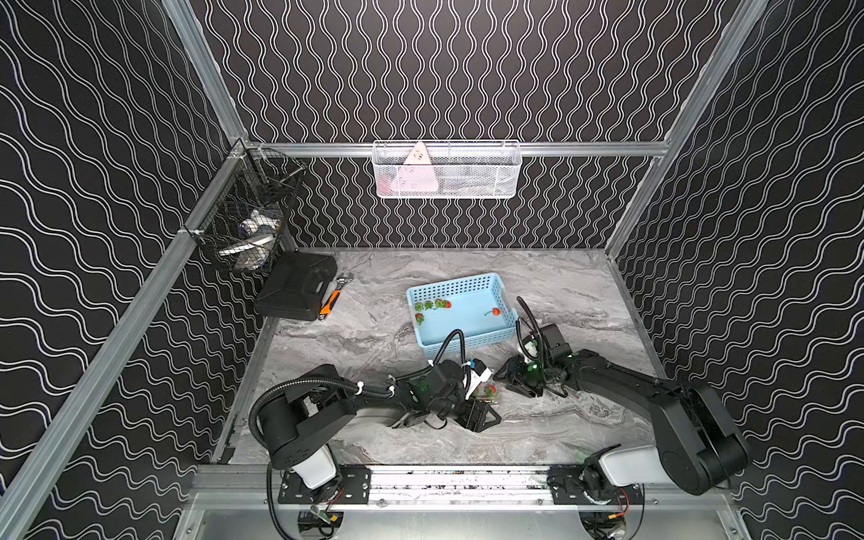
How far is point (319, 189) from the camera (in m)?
1.08
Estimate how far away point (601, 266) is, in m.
1.18
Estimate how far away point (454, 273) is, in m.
1.16
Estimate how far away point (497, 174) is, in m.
0.88
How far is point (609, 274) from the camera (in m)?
1.16
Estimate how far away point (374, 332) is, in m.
1.02
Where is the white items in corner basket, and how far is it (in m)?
(259, 231), 0.882 m
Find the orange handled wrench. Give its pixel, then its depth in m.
(343, 279), 1.125 m
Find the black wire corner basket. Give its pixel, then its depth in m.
(250, 200), 1.020 m
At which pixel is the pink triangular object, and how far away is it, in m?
(417, 173), 0.875 m
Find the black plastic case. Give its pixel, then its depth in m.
(295, 285), 1.051 m
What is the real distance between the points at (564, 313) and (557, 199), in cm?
37.6
